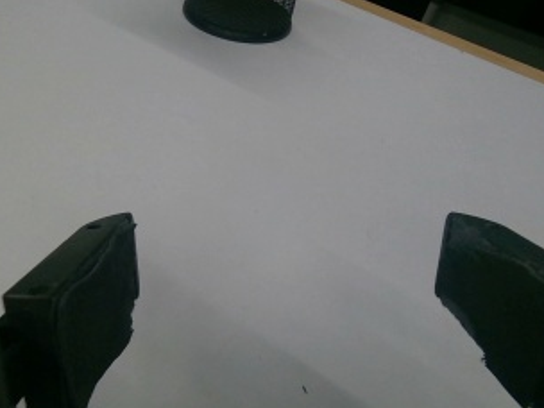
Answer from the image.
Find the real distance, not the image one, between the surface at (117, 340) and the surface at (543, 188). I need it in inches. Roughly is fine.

9 in.

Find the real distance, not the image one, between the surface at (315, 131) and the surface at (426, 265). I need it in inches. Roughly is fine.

4 in.

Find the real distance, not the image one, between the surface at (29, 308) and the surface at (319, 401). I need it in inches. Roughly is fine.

4 in.

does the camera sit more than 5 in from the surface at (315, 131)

Yes.

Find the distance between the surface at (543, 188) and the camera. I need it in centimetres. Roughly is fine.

22 cm.

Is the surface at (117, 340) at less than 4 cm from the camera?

No.

